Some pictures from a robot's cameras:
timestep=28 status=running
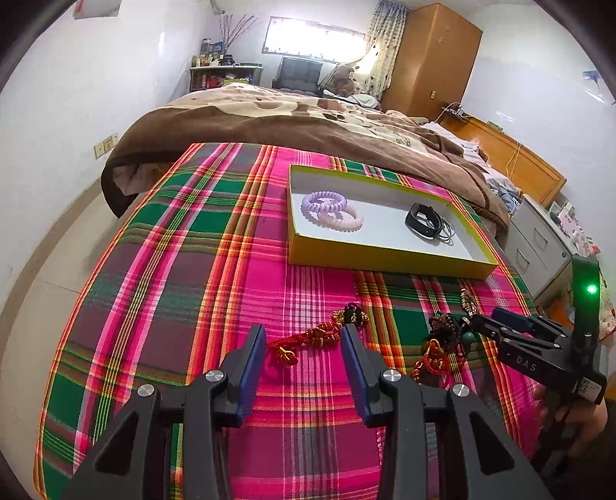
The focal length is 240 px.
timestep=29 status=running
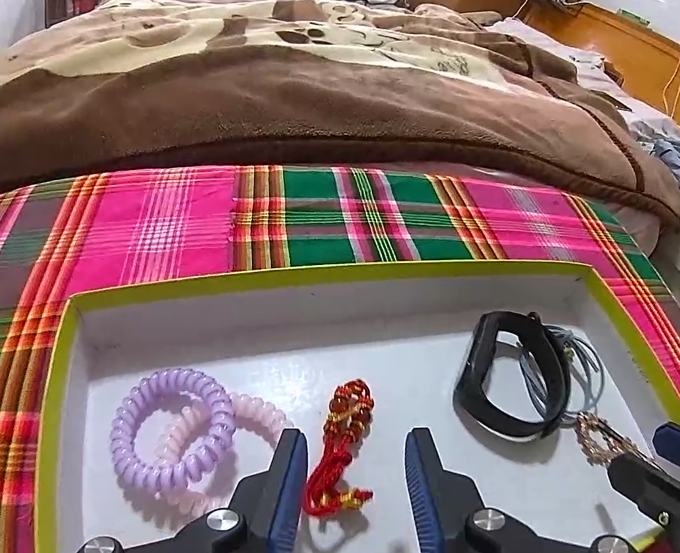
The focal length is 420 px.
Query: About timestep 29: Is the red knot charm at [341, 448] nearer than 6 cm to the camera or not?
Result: no
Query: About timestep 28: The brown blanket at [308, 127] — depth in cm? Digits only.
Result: 73.5
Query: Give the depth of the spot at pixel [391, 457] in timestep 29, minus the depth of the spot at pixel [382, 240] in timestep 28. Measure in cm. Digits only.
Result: -11.1
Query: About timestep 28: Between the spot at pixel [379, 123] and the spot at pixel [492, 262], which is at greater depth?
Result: spot at pixel [379, 123]
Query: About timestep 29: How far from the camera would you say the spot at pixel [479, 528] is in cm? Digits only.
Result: 6.7
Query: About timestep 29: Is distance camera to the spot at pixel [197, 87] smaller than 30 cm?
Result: no
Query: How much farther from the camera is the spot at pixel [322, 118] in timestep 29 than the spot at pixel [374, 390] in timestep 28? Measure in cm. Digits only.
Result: 50.1
